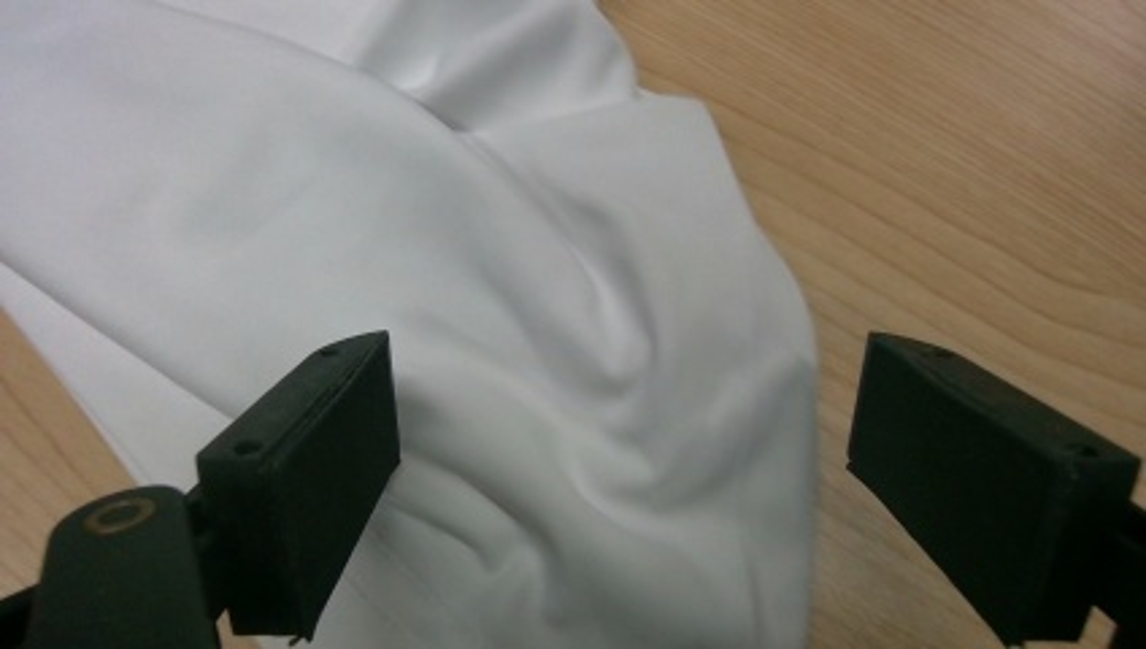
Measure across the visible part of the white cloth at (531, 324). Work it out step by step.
Real span: about 14.3 cm
Edge pixels: (93, 324), (809, 324)
Apparent span = 809 - 93 = 716 px
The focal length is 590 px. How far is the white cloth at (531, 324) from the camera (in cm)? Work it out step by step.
Distance = focal length * real span / apparent span = 590 * 14.3 / 716 = 11.8 cm
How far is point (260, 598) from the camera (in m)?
0.061
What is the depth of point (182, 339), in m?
0.112
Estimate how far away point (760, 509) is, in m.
0.112
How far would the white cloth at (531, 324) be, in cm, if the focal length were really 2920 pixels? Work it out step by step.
Distance = focal length * real span / apparent span = 2920 * 14.3 / 716 = 58.3 cm
